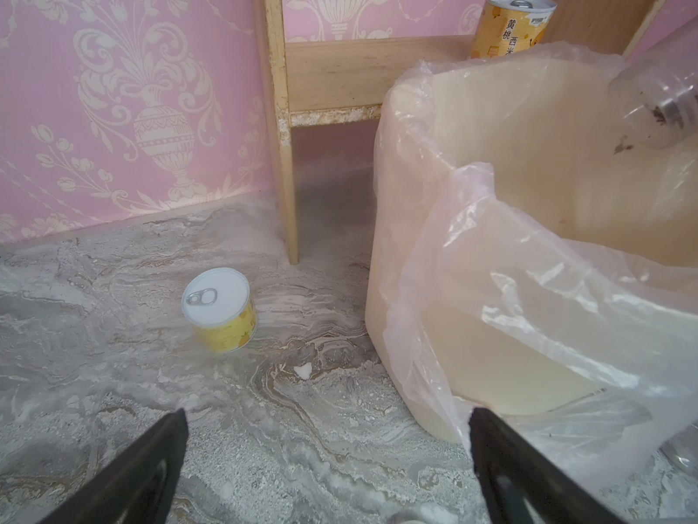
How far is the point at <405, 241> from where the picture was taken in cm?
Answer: 16.9
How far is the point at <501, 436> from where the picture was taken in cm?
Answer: 8.3
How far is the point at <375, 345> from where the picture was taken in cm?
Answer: 34.9
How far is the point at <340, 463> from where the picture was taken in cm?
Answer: 29.4
